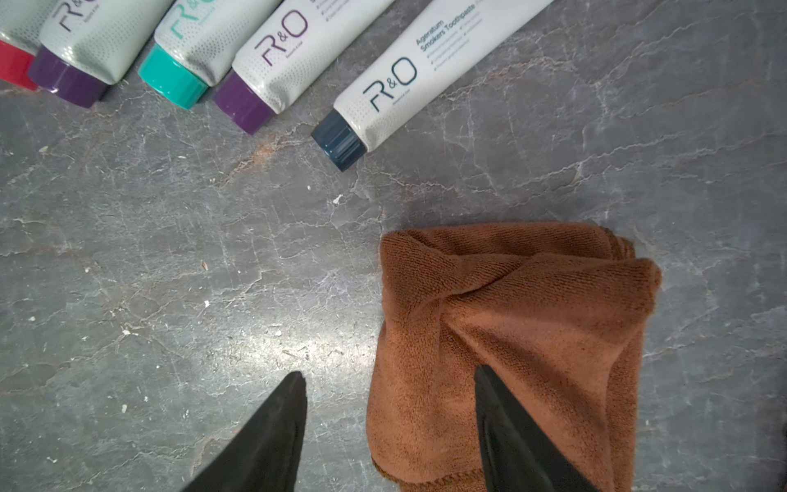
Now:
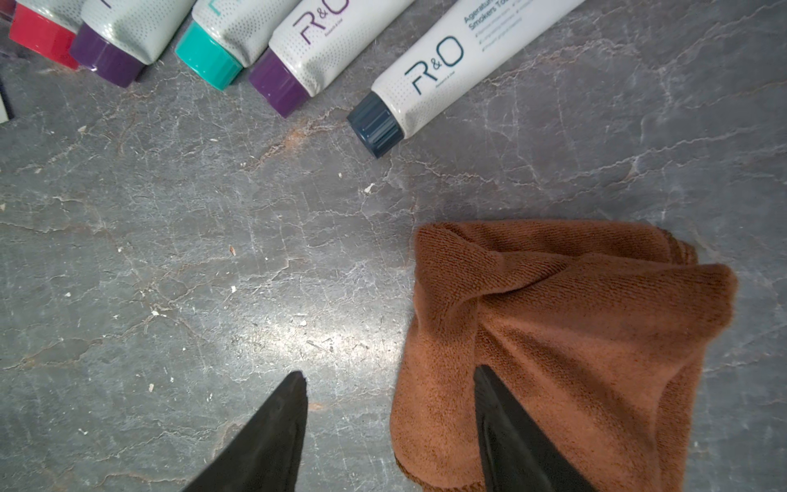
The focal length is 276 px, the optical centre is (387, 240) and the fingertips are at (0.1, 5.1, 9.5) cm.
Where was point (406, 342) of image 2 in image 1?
[378, 345]
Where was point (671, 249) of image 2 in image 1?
[612, 246]
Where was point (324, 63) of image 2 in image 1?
[287, 83]
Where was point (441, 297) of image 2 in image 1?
[403, 300]
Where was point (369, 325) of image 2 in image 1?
[343, 331]
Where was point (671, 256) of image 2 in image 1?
[612, 251]
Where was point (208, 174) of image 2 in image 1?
[177, 191]
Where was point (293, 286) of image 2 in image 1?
[267, 297]
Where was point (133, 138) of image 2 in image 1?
[98, 157]
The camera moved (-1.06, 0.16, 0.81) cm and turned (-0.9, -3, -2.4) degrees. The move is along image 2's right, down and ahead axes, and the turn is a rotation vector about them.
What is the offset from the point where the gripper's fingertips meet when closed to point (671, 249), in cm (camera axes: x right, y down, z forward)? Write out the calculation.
Match in image 1: (612, 246)
Lens distortion: small
With the camera's turn undone = (612, 246) rotated by (0.9, 3, 2.4) degrees = (637, 252)
Disparity in x = 637 - 671 = -34 px
Pixels from centre = 637 - 387 = 250 px
Depth = (focal length * move right - pixels from centre * move ahead) / disparity = (276 * (-1.06) - 250 * 0.81) / (-34) = (-292.56 - 202.5) / (-34) = -495.06 / (-34) = 14.6 cm
Right of the camera = (x - centre x) * depth / focal length = (671 - 387) * 14.6 / 276 = 15.0 cm
Down from the camera = (y - centre y) * depth / focal length = (249 - 240) * 14.6 / 276 = 0.5 cm
From the fingertips = (right, down, depth) - fingertips = (15.0, 0.5, 14.6) - (0.1, 5.1, 9.5) = (14.9, -4.6, 5.1) cm
Between the fingers? no
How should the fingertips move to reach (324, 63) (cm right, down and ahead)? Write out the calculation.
Match in image 1: (287, 83)
Lens distortion: small
With the camera's turn undone = (287, 83) rotated by (0.9, 3, 2.4) degrees = (309, 76)
Disparity in x = 309 - 324 = -15 px
Pixels from centre = 309 - 387 = -78 px
Depth = (focal length * move right - pixels from centre * move ahead) / disparity = (276 * (-1.06) - (-78) * 0.81) / (-15) = (-292.56 - (-63.18)) / (-15) = -229.38 / (-15) = 15.3 cm
Right of the camera: about -3.5 cm
Down from the camera: about -9.1 cm
From the fingertips = (right, down, depth) - fingertips = (-3.5, -9.1, 15.3) - (0.1, 5.1, 9.5) = (-3.6, -14.2, 5.8) cm
Between the fingers? no
